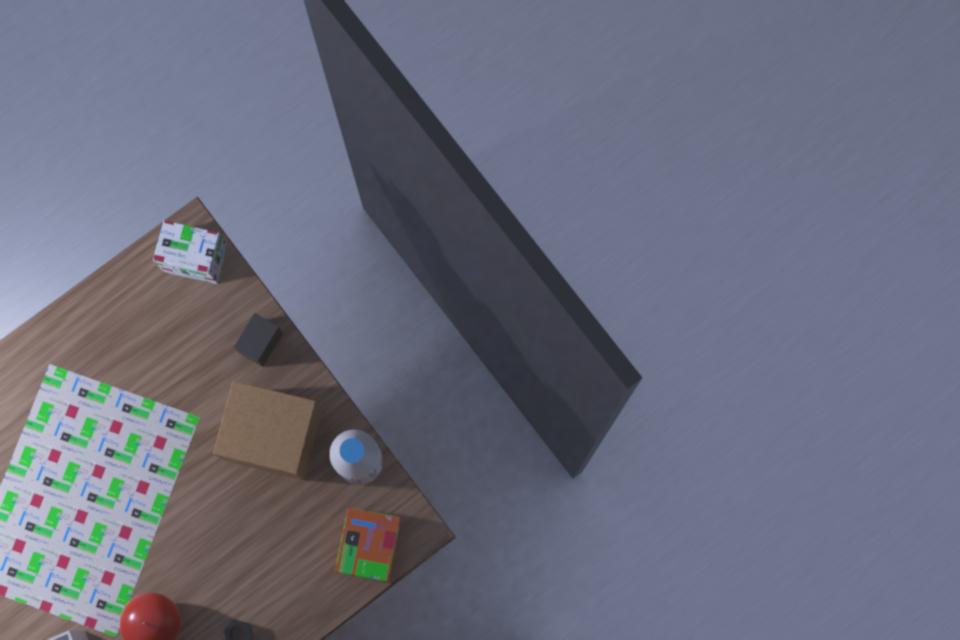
(1) Not the pixel distance, the real one: how far is the box at column 368, row 544 from the bottle at column 356, row 457?
A) 0.15 m
B) 0.09 m
Solution: A) 0.15 m
(2) Using depth, how far is point column 390, row 570 from the nut at column 234, row 625?
A) 0.21 m
B) 0.11 m
Solution: A) 0.21 m
(3) Compute the norm of the vector from point column 89, row 577 to point column 366, row 525.
A) 0.25 m
B) 0.36 m
Solution: B) 0.36 m
